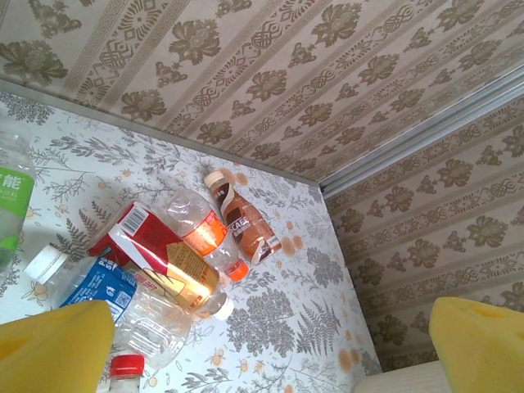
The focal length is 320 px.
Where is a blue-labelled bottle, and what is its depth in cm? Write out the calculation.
Pixel: (102, 286)
Opposite edges: (36, 256), (182, 344)
Size in the image = √((182 − 36)² + (344 − 256)²) = 170 px
Physical size ≈ 15.7 cm
Distance = focal length × physical size ÷ size in the image = 320 × 15.7 ÷ 170 = 29.6 cm
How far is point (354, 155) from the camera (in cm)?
81.4
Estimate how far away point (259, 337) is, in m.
0.47
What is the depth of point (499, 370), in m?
0.07
